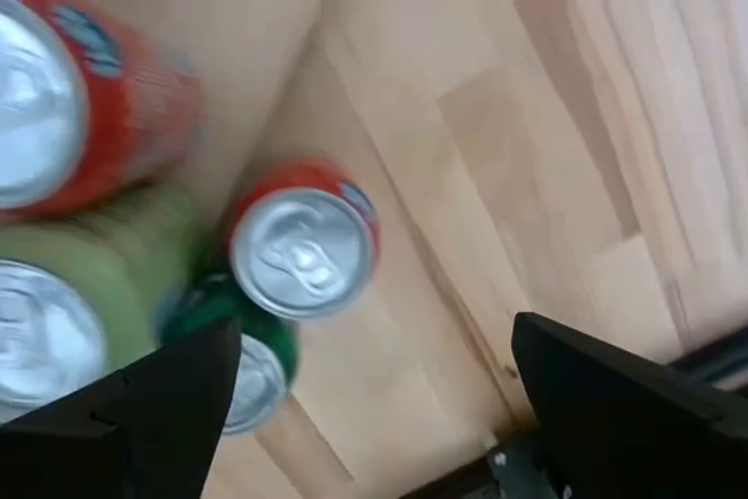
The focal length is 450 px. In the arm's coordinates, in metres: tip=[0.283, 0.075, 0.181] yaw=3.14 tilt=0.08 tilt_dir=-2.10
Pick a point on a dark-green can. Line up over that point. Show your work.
Dark-green can: pixel (252, 377)
Spot straight below the gripper: (361, 247)
Gap right in the image: about -0.045 m
Gap up in the image: about -0.053 m
Image right, in the arm's axes = (cos(yaw), sin(yaw)) = (cos(3.14), sin(3.14)) = (-1.000, 0.002)
Image up, in the arm's axes = (-sin(yaw), cos(yaw)) = (-0.002, -1.000)
Move = gap right * image right + gap up * image up = -0.045 * (-1.000, 0.002) + (-0.053) * (-0.002, -1.000) = (0.045, 0.053) m
Goal = tip + move = (0.283, 0.075) + (0.045, 0.053) = (0.328, 0.128) m
Distance to move = sqrt(0.045^2 + 0.053^2) = 0.070 m
Lined up to begin with (within 0.02 m)? 0.070 >= 0.02, so no
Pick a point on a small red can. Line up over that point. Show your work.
Small red can: pixel (302, 250)
Spot straight below the gripper: (361, 247)
Gap right in the image: about -0.023 m
Gap up in the image: about 0.001 m
Image right, in the arm's axes = (cos(yaw), sin(yaw)) = (cos(3.14), sin(3.14)) = (-1.000, 0.002)
Image up, in the arm's axes = (-sin(yaw), cos(yaw)) = (-0.002, -1.000)
Move = gap right * image right + gap up * image up = -0.023 * (-1.000, 0.002) + 0.001 * (-0.002, -1.000) = (0.023, -0.001) m
Goal = tip + move = (0.283, 0.075) + (0.023, -0.001) = (0.306, 0.074) m
Distance to move = sqrt(0.023^2 + (-0.001)^2) = 0.023 m
Lined up to begin with (within 0.02 m)? 0.023 >= 0.02, so no
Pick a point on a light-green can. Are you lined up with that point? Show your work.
Light-green can: pixel (13, 333)
Spot straight below the gripper: (361, 247)
Gap right in the image: about -0.103 m
Gap up in the image: about -0.008 m
Image right, in the arm's axes = (cos(yaw), sin(yaw)) = (cos(3.14), sin(3.14)) = (-1.000, 0.002)
Image up, in the arm's axes = (-sin(yaw), cos(yaw)) = (-0.002, -1.000)
Move = gap right * image right + gap up * image up = -0.103 * (-1.000, 0.002) + (-0.008) * (-0.002, -1.000) = (0.103, 0.008) m
Goal = tip + move = (0.283, 0.075) + (0.103, 0.008) = (0.386, 0.083) m
Distance to move = sqrt(0.103^2 + 0.008^2) = 0.103 m
Lined up (within 0.02 m)? 0.103 >= 0.02, so no
